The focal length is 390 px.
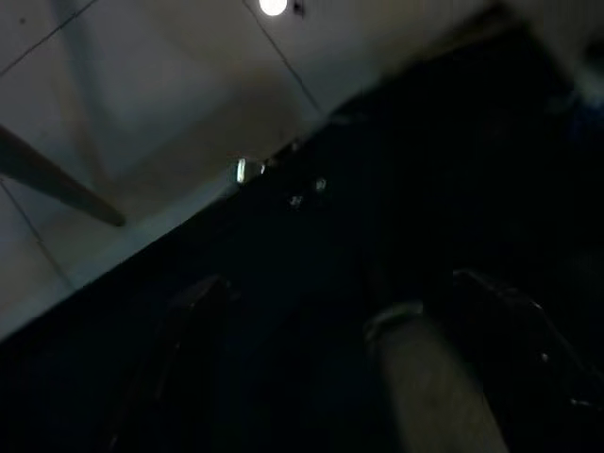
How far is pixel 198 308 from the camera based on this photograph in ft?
0.286

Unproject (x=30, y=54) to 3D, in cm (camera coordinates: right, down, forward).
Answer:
(-50.6, -31.8, 69.3)

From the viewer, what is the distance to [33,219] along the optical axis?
681mm

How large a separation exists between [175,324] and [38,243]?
2.433 feet

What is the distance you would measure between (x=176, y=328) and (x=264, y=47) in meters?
0.673

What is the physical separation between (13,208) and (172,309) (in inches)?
30.66

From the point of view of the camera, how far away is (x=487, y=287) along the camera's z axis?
0.301 ft

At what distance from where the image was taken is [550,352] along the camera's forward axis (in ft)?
0.229

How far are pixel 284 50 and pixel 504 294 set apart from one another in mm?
658

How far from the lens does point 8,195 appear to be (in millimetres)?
688

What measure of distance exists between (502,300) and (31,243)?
0.793 metres

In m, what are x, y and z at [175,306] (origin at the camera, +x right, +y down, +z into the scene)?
(-0.031, 0.019, 0.089)

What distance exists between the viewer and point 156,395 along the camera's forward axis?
6.7cm

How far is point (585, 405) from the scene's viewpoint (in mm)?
63

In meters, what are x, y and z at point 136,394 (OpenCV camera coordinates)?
(-0.029, 0.029, 0.065)

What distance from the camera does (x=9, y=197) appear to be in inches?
27.08

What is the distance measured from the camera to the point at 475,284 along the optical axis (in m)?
0.097

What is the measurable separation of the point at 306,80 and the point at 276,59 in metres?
0.069
